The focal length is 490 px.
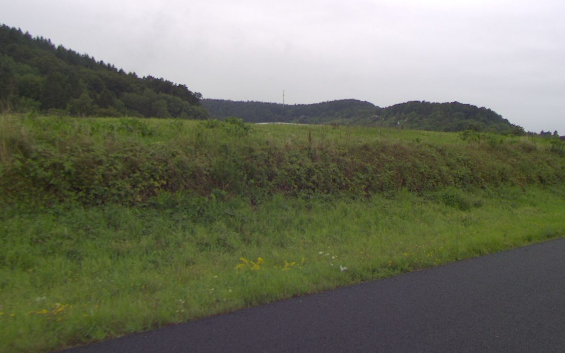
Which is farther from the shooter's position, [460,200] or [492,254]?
[460,200]

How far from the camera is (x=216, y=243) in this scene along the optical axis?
888 centimetres

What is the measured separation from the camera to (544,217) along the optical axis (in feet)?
48.0

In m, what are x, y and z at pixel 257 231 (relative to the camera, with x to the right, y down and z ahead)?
(-0.49, 1.05, 9.59)

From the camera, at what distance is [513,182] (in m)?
20.4

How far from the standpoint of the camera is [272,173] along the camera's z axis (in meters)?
12.3

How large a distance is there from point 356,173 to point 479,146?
1106cm

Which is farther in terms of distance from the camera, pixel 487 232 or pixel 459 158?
pixel 459 158

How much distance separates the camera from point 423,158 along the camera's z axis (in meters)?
17.4

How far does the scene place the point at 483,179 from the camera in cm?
1885

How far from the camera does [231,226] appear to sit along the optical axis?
9739mm

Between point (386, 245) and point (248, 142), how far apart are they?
4892 millimetres

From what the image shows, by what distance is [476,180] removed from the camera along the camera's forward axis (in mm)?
18696

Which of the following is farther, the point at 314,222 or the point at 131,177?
the point at 314,222

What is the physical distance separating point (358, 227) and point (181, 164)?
165 inches

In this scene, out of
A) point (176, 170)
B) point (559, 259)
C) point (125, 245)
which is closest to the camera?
point (125, 245)

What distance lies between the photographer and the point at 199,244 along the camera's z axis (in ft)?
27.6

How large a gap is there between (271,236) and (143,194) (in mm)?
2644

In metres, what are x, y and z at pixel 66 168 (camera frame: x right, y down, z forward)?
(-3.89, -0.14, 8.63)

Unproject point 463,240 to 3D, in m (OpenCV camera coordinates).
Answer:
(3.55, 1.21, 9.71)

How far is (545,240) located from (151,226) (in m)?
8.04

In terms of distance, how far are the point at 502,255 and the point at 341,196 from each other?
196 inches

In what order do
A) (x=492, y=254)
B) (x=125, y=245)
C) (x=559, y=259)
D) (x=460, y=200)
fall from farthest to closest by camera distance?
1. (x=460, y=200)
2. (x=492, y=254)
3. (x=559, y=259)
4. (x=125, y=245)
